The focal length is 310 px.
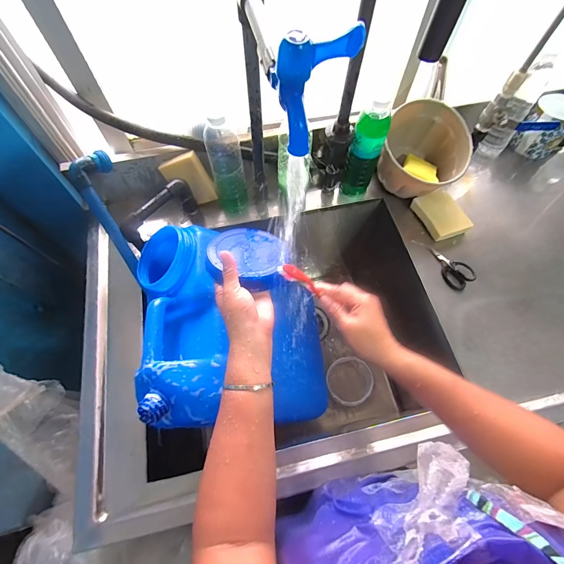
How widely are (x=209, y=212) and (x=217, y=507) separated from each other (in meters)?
0.566

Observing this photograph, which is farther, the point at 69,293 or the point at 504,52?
the point at 69,293

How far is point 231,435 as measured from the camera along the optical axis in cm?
33.5

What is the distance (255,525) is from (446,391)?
0.816 ft

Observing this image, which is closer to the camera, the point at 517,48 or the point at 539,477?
the point at 539,477

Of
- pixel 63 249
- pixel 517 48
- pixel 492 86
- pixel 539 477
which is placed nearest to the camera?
pixel 539 477

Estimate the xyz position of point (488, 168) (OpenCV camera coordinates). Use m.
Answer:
(0.511, -0.282, 0.770)

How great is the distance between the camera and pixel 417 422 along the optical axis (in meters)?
0.553

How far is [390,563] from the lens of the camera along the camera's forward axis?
211mm

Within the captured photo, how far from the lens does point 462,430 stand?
355 mm

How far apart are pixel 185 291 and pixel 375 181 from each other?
0.457m

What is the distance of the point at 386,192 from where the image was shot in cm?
66.5

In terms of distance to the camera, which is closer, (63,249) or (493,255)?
(493,255)

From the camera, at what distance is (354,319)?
403 mm

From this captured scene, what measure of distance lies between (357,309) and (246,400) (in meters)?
0.179

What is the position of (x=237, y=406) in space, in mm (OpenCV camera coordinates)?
(-50, 138, 346)

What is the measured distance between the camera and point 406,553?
209 millimetres

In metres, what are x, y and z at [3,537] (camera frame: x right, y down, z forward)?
(-0.463, 0.425, 0.517)

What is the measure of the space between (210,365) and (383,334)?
0.795 ft

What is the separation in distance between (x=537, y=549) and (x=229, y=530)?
0.246 metres

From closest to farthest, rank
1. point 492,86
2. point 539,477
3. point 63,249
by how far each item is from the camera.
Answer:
point 539,477 < point 492,86 < point 63,249

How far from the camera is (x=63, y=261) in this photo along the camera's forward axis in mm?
754

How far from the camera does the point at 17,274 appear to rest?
0.641m
